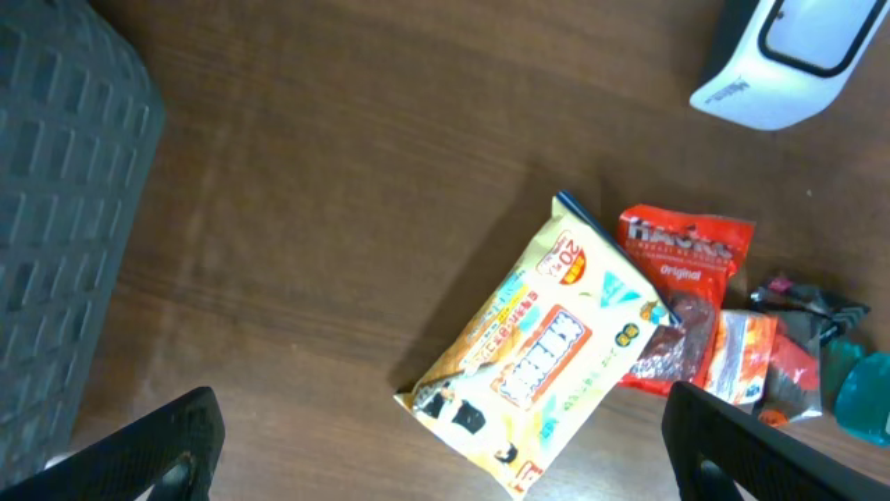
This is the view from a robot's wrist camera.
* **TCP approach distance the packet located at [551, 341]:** 8.2 inches
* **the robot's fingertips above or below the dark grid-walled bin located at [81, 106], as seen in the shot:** below
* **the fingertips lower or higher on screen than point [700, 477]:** higher
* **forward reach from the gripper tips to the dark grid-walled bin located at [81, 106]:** 6.9 inches
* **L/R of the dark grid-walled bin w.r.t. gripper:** left
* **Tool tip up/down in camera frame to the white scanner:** up
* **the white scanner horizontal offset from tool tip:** right: 9.8 inches
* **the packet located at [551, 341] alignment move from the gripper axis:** right: 3.2 inches; down: 5.6 inches
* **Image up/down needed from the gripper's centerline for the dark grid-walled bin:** up
